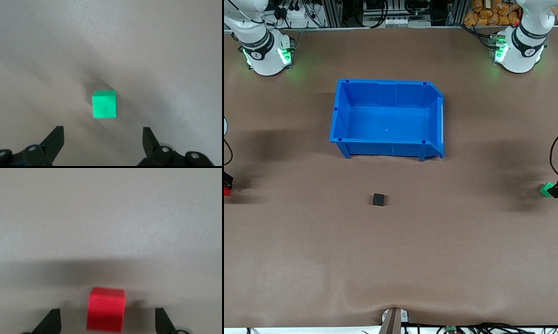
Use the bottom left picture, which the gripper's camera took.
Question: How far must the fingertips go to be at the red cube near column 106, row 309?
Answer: 0.013 metres

